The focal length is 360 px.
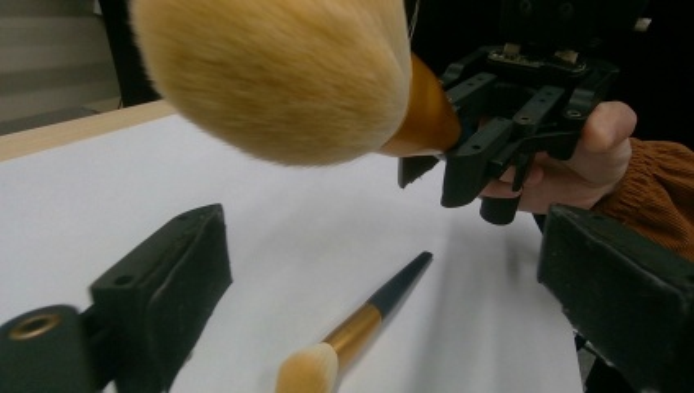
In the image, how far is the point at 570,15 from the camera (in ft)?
0.570

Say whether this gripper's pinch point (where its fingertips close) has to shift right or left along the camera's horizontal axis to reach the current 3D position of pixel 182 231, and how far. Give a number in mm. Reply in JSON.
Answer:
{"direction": "left", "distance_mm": 45}

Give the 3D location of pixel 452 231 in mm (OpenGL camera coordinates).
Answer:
(105, -35, -356)

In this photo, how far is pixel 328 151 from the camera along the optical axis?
0.216 ft

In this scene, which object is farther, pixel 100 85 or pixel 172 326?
pixel 100 85

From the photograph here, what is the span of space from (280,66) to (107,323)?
0.051 meters

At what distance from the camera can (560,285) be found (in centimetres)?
8.7

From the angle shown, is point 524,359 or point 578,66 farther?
point 524,359

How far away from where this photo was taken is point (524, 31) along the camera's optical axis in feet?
0.627

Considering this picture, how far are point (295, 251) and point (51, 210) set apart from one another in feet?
0.644

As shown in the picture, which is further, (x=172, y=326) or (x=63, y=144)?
(x=63, y=144)

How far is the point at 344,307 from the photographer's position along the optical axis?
250 mm

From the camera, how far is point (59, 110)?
4.724 feet

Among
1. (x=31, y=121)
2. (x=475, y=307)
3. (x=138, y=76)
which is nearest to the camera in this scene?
(x=475, y=307)

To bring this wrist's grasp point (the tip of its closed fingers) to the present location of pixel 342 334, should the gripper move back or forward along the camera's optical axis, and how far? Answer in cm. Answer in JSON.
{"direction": "forward", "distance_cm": 9.3}

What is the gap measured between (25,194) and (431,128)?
0.347 m

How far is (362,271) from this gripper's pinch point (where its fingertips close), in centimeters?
17.9

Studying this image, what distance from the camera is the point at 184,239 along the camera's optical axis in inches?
2.89

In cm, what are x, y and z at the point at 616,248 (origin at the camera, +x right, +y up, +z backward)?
(5.5, -1.0, -7.2)

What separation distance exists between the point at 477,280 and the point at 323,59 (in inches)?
11.22

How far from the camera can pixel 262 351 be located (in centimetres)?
20.9

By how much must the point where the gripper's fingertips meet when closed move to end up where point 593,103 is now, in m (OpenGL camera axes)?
(0.099, 0.048, -0.042)

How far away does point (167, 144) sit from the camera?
1.334 ft

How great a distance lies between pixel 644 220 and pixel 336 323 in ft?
0.745

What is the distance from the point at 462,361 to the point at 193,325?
0.666ft

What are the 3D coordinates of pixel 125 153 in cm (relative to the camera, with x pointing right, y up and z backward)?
(-23.7, 4.7, -37.6)

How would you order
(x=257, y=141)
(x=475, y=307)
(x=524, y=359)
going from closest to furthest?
(x=257, y=141), (x=524, y=359), (x=475, y=307)
